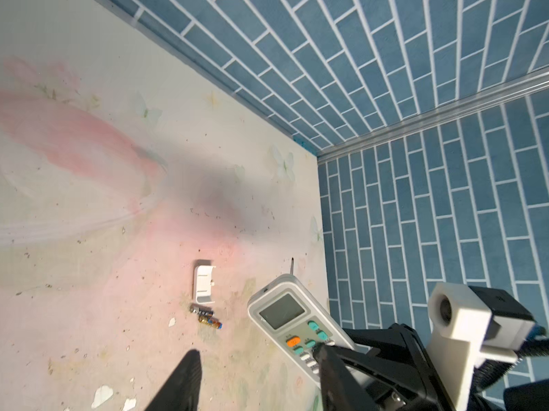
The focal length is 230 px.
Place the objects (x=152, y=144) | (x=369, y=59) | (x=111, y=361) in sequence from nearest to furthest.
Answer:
(x=111, y=361) < (x=152, y=144) < (x=369, y=59)

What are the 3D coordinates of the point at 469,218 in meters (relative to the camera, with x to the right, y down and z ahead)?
(0.488, 0.034, 0.620)

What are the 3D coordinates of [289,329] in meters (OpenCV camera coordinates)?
(0.012, 0.103, 0.198)

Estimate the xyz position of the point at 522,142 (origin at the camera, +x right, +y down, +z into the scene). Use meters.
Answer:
(0.568, -0.133, 0.592)

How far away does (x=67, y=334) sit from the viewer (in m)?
0.216

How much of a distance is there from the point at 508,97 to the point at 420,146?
0.184 metres

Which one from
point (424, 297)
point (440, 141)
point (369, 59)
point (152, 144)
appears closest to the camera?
point (152, 144)

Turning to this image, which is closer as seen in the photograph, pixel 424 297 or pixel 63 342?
pixel 63 342

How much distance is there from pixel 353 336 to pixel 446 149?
65.4cm

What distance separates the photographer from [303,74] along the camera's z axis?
1.699 ft

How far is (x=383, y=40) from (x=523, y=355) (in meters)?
0.473

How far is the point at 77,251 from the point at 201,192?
0.193 metres

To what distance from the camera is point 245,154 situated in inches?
20.11

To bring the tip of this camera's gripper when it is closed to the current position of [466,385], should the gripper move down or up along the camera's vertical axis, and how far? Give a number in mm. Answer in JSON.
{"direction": "down", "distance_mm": 67}

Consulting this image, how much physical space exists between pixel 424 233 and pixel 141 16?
2.549 feet

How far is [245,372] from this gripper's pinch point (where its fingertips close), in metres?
0.388

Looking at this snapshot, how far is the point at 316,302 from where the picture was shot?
0.631 ft

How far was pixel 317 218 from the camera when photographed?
754 millimetres

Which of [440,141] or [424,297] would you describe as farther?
[440,141]

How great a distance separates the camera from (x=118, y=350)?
25.0 centimetres

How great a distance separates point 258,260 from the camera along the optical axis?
483 millimetres

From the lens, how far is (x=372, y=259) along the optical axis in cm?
73.6

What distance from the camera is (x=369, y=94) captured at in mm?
596

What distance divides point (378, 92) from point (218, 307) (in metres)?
0.580

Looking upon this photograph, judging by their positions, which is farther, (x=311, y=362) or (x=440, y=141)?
(x=440, y=141)

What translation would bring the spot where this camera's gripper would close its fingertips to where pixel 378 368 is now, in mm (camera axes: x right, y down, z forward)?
(93, 67, 98)

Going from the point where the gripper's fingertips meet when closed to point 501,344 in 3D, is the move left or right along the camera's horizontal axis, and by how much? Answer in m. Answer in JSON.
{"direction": "right", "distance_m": 0.166}
